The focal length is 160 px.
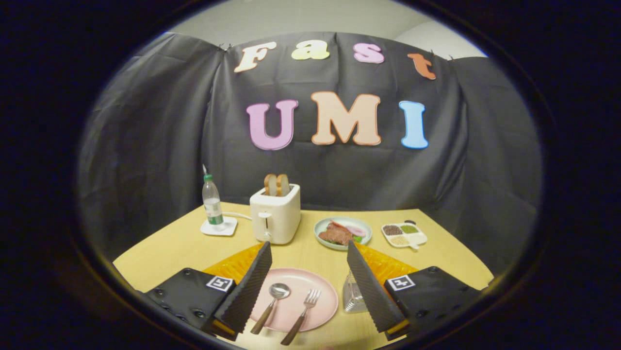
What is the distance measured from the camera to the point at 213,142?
2.656ft

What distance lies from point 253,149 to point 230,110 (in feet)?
1.089

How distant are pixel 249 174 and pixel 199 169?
395 millimetres

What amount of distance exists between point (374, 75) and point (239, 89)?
78.1 centimetres

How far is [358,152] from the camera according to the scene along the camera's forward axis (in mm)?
762

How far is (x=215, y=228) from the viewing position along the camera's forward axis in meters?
0.494

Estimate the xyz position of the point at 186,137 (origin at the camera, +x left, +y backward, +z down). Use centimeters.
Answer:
(79.9, -71.7, -31.1)

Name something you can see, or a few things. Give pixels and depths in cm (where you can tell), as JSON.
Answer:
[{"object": "white coaster", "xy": [219, 227], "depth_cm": 50.1}, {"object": "pale yellow-wood table", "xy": [165, 248]}, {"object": "clear bottle", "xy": [212, 202]}, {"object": "small white divided dish", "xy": [403, 235], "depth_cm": 47.4}, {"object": "white toaster", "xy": [275, 214], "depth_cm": 44.1}, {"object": "pink plate", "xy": [318, 294], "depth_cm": 26.9}]

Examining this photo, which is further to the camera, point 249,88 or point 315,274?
point 249,88

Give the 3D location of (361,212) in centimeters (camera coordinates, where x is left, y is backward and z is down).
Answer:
(-22.4, -71.2, 17.0)

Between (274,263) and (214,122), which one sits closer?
(274,263)

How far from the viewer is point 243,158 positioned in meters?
0.832

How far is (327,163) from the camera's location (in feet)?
2.610

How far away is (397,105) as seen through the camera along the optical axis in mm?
662

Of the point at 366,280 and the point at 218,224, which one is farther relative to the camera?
the point at 218,224

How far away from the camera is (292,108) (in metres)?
0.732

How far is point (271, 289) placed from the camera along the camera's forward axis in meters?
0.268

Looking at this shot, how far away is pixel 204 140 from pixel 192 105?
306 millimetres
